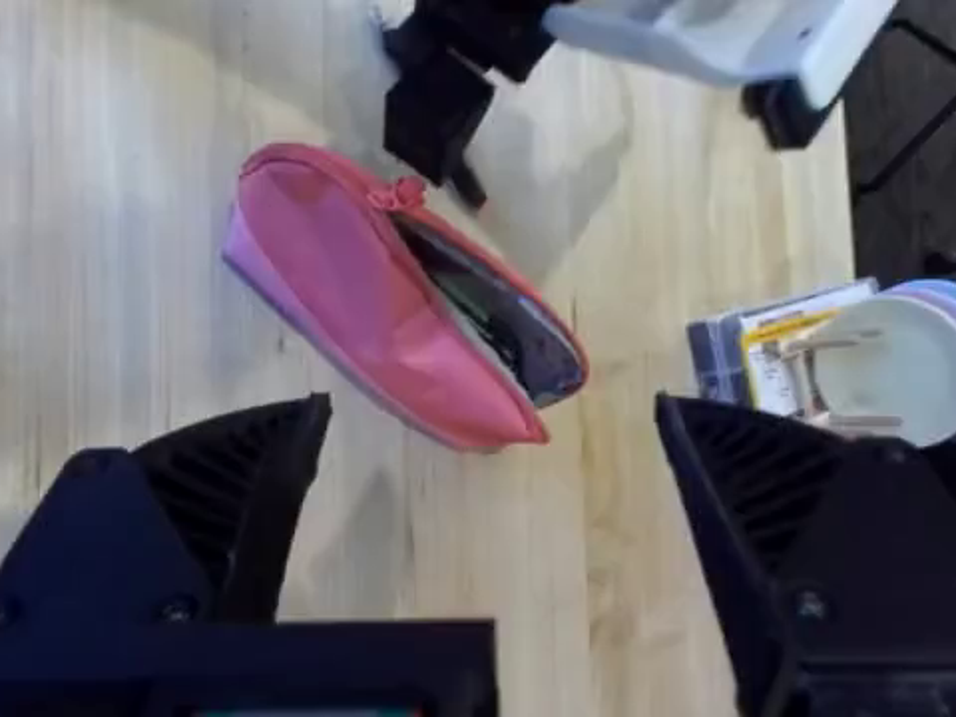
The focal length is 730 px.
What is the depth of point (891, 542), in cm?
11.8
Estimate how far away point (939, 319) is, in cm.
50.7
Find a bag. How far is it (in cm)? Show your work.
Position in the image: (431, 325)
Opposite edges: (253, 156), (547, 433)
Size in pixels = sqrt((547 - 253)**2 + (433 - 156)**2) = 404 px
Real size ~ 22.7 cm
Depth = focal length * real size / size in pixels = 730 * 22.7 / 404 = 41.0 cm
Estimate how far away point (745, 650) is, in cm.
12.0
